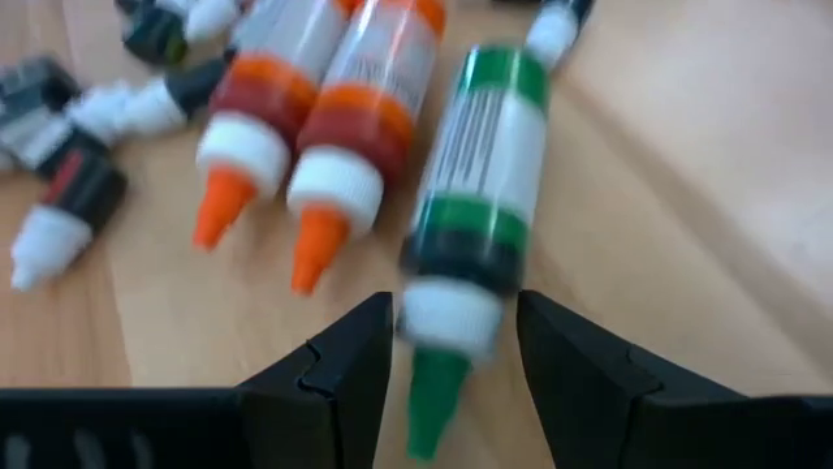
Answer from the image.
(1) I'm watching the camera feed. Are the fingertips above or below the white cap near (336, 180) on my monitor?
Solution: The fingertips appear below the white cap near (336, 180) in the frame.
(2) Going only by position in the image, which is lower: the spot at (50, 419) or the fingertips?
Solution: The spot at (50, 419) is lower in the image.
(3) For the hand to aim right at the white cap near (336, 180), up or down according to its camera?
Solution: Up, toward the white cap near (336, 180).
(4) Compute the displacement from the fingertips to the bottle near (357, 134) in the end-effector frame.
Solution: Move the gripper 28 mm left, 42 mm up and 30 mm forward.
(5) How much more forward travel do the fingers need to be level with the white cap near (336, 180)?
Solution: 22 mm in the pointing direction.
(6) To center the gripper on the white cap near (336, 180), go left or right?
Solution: The white cap near (336, 180)? left.
